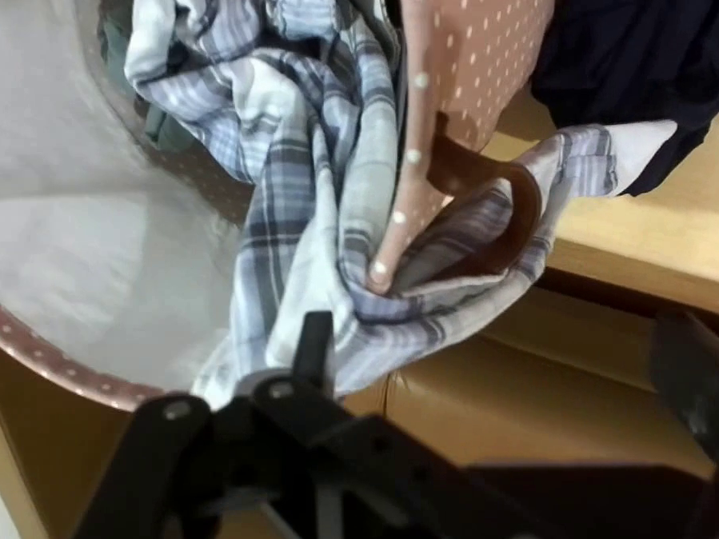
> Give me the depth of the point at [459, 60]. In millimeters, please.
approximately 251 mm
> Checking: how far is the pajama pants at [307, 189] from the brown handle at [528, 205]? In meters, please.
approximately 0.115 m
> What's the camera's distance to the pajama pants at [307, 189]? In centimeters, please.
approximately 31.4 cm
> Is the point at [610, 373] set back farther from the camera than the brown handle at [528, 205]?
yep
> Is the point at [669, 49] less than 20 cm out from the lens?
nope
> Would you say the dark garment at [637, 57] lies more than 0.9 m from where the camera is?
nope
